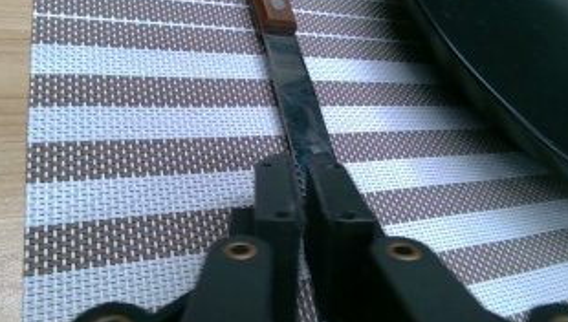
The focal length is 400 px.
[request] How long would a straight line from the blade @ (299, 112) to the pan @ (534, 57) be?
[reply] 5.9 in
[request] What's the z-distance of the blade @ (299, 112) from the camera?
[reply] 5.3 in
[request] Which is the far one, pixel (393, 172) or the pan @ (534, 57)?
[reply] The pan @ (534, 57)
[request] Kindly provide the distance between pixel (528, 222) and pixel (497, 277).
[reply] 1.2 in
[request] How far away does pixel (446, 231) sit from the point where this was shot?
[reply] 5.3 in
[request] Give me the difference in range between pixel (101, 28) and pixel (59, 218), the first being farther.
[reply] 1.3 in
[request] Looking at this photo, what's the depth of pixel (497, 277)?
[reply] 5.3 in
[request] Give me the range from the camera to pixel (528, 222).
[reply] 6.0 in
